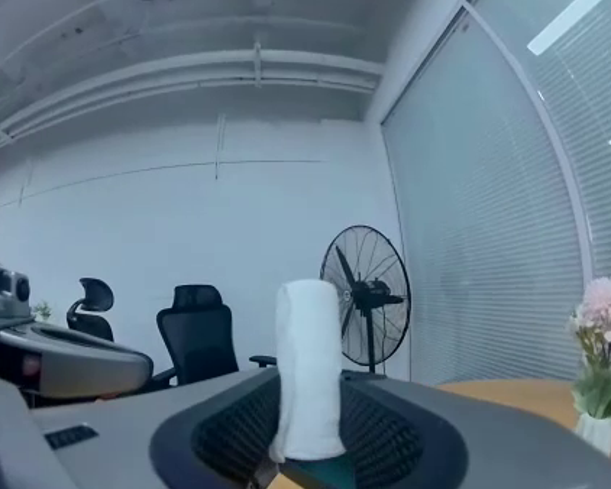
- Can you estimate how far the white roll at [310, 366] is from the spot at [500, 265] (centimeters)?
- 107.8 cm.
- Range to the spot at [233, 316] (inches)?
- 60.7 in.
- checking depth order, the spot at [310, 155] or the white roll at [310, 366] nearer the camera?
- The white roll at [310, 366].
